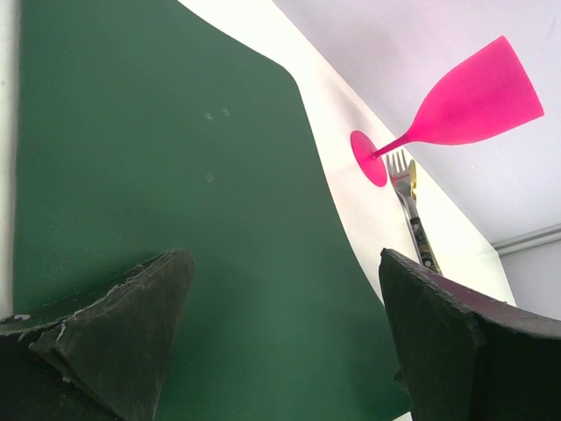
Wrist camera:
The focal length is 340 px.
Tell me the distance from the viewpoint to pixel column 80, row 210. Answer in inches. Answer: 5.4
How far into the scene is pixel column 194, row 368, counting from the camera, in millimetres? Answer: 148
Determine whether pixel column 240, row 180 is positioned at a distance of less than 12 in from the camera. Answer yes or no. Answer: yes
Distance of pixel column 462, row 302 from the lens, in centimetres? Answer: 8.6
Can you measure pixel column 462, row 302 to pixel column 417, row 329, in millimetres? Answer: 24
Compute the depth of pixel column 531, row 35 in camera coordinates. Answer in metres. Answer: 0.415
